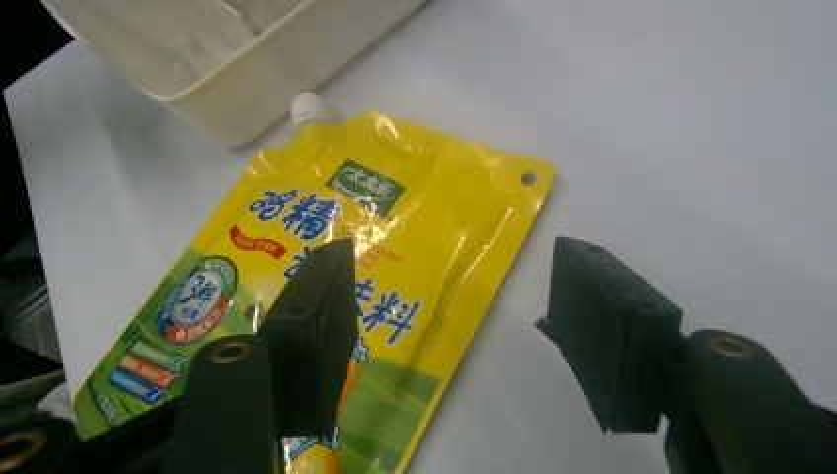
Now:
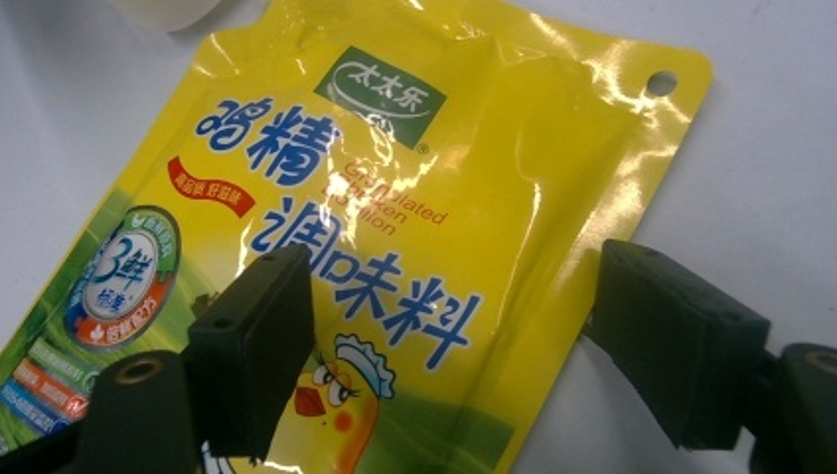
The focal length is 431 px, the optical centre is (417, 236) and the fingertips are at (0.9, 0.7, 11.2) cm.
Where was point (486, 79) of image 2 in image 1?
[428, 178]
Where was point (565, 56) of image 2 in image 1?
[475, 163]
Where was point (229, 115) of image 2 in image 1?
[271, 199]
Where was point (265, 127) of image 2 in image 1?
[294, 206]
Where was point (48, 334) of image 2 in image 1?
[145, 337]
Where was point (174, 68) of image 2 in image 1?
[231, 171]
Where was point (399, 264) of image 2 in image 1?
[373, 285]
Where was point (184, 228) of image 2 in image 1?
[240, 267]
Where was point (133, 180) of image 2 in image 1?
[203, 241]
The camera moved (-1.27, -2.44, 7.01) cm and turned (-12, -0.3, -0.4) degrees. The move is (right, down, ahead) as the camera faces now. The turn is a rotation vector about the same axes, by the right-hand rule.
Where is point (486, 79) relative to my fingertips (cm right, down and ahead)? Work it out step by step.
Match in image 1: (428, 178)
Lens distortion: small
Corrected for the turn = (428, 178) rotated by (12, 0.3, 0.4) degrees = (432, 82)
Disparity in x = 432 - 486 = -54 px
Pixels from centre = 432 - 417 = 15 px
Depth = (focal length * move right - pixels from centre * move ahead) / disparity = (431 * (-1.27) - 15 * 7.01) / (-54) = (-547.37 - 105.15) / (-54) = -652.52 / (-54) = 12.1 cm
Right of the camera = (x - centre x) * depth / focal length = (486 - 417) * 12.1 / 431 = 1.9 cm
Down from the camera = (y - centre y) * depth / focal length = (79 - 236) * 12.1 / 431 = -4.4 cm
Offset = (right, down, depth) - fingertips = (1.9, -4.4, 12.1) - (0.9, 0.7, 11.2) = (1.0, -5.1, 0.9) cm
Between the fingers? no
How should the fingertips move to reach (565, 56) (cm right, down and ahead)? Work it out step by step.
Match in image 1: (475, 163)
Lens distortion: small
Corrected for the turn = (475, 163) rotated by (12, 0.3, 0.4) degrees = (482, 66)
Disparity in x = 482 - 565 = -83 px
Pixels from centre = 482 - 417 = 65 px
Depth = (focal length * move right - pixels from centre * move ahead) / disparity = (431 * (-1.27) - 65 * 7.01) / (-83) = (-547.37 - 455.65) / (-83) = -1003.02 / (-83) = 12.1 cm
Right of the camera = (x - centre x) * depth / focal length = (565 - 417) * 12.1 / 431 = 4.2 cm
Down from the camera = (y - centre y) * depth / focal length = (56 - 236) * 12.1 / 431 = -5.1 cm
Offset = (right, down, depth) - fingertips = (4.2, -5.1, 12.1) - (0.9, 0.7, 11.2) = (3.3, -5.8, 0.9) cm
Between the fingers? no
